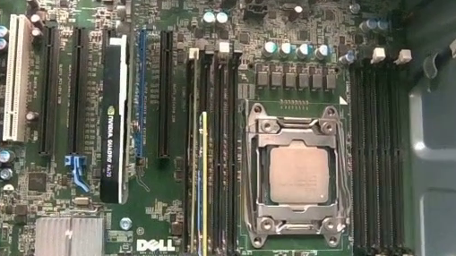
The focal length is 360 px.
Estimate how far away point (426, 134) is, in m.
0.258
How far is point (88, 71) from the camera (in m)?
0.252
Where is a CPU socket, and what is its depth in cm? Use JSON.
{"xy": [296, 175], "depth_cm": 25.1}
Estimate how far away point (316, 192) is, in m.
0.252
